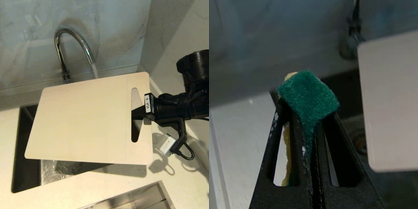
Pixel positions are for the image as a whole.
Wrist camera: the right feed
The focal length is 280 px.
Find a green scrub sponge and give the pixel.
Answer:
(308, 94)

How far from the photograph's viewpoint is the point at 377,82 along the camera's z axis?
49.8 cm

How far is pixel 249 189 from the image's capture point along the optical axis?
1.761 ft

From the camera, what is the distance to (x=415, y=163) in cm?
43.5

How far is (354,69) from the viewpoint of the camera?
0.791 m

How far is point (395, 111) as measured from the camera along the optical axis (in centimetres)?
46.9

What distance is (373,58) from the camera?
0.517 meters
